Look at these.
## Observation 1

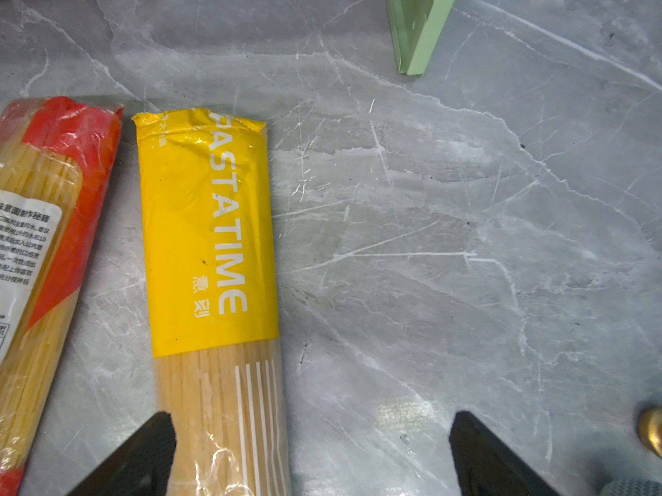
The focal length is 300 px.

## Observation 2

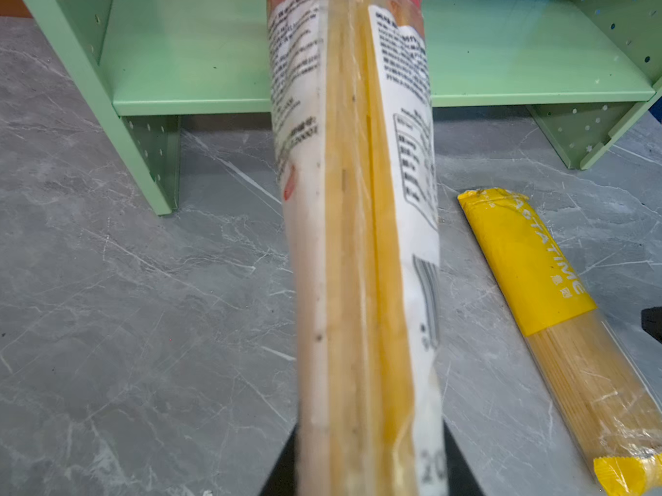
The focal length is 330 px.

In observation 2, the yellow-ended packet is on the right.
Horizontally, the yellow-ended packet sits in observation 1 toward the left.
